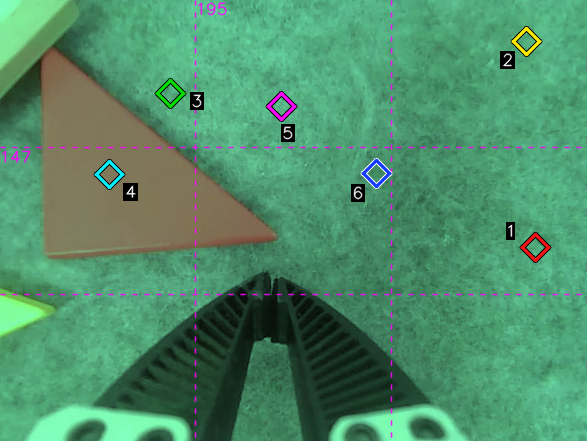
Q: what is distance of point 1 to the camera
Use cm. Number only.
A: 15.1
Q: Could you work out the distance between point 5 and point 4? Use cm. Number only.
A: 6.0
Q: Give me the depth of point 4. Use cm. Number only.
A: 12.5
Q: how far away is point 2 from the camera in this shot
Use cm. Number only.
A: 15.8
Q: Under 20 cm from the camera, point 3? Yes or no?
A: yes
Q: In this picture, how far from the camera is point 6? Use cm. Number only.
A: 14.5
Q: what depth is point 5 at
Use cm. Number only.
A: 14.4
